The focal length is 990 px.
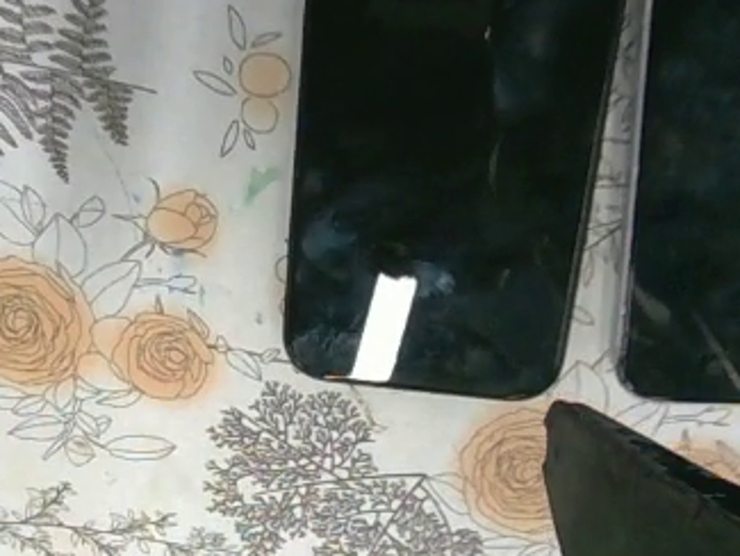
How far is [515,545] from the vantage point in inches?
11.10

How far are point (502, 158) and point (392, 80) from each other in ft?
0.105

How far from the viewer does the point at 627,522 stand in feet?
0.387

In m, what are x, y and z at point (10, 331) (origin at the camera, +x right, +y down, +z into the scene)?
(-0.102, 0.015, 0.270)

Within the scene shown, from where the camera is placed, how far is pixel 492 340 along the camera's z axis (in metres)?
0.254

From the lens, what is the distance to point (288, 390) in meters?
0.271

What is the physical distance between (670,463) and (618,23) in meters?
0.139

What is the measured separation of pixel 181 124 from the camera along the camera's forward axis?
24.7 centimetres

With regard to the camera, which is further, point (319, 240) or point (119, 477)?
point (119, 477)

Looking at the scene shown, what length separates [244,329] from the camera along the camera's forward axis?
10.44 inches

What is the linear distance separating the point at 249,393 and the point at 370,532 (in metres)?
0.054

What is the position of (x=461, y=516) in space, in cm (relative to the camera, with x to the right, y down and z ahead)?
(2.5, 6.7, 28.0)

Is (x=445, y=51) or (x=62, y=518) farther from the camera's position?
(x=62, y=518)

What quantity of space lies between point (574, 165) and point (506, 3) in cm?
4.1

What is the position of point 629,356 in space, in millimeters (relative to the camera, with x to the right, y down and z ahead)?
(64, 20, 255)

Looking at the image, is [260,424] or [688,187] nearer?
[688,187]

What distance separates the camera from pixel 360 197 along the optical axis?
247 millimetres

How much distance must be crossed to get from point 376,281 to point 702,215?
7.9cm

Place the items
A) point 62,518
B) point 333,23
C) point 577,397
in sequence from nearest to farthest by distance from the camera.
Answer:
point 333,23, point 577,397, point 62,518

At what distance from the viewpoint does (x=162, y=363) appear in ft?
0.885

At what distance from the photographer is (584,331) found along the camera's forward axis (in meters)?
0.260

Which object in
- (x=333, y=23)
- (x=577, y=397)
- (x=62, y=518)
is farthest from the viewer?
(x=62, y=518)

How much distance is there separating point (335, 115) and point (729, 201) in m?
0.094
